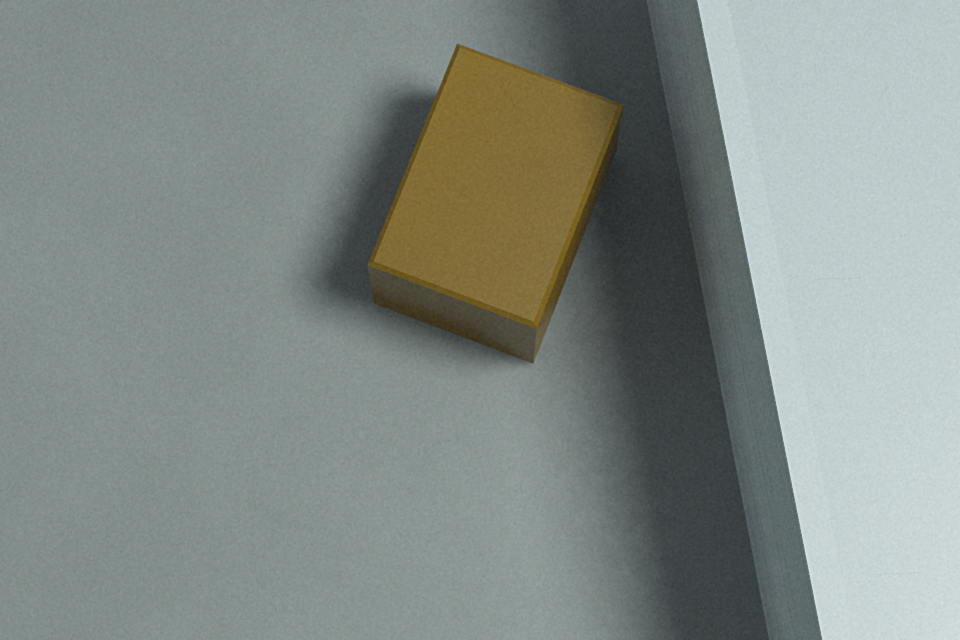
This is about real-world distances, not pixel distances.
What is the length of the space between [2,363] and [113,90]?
0.06 meters

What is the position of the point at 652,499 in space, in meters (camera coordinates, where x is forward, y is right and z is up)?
(0.556, 0.033, -0.034)

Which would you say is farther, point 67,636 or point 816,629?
point 67,636

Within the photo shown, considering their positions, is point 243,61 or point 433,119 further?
point 243,61

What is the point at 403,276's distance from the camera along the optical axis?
1.742ft

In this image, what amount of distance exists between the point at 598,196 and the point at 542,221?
0.04 meters

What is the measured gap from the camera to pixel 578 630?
0.55 m

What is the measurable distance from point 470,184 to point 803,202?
7.2 centimetres

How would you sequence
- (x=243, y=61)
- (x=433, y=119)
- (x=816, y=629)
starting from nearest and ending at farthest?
(x=816, y=629)
(x=433, y=119)
(x=243, y=61)

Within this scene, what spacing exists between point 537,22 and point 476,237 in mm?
64

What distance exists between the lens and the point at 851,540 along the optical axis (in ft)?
1.81

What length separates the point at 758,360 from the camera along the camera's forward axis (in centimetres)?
49.8

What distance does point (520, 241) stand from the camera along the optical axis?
20.93 inches

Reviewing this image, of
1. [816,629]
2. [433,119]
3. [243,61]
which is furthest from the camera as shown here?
[243,61]

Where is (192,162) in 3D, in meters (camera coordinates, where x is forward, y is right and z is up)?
(0.571, -0.056, 0.031)

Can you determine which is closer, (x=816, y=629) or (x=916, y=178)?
(x=816, y=629)

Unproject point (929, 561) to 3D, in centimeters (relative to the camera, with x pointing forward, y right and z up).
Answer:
(55.1, 8.5, -4.6)

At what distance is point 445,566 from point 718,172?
0.322ft

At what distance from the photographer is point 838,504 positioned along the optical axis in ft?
1.81

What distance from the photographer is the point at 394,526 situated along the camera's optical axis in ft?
1.82

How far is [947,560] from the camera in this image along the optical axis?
0.55m

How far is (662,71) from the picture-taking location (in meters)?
0.57

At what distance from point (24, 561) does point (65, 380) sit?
3.6cm
